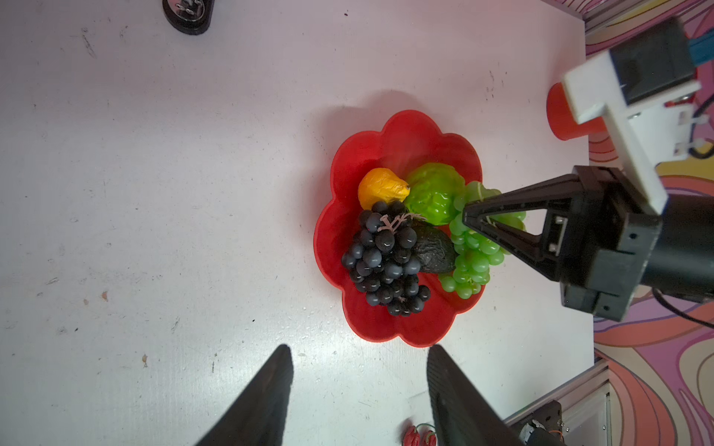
Operator: In the camera frame (x right, y down, z forward), what are the coordinates of the avocado if the origin is placed at the point where the gripper's fingertips meet? Use cm.
Robot: (8.7, -1.5, 19.7)
Operator: If the gripper's fingertips are the origin and the axes are the camera's (x right, y down, z forward), what are the bumpy green ball's coordinates in cm?
Robot: (8.7, -7.7, 18.9)
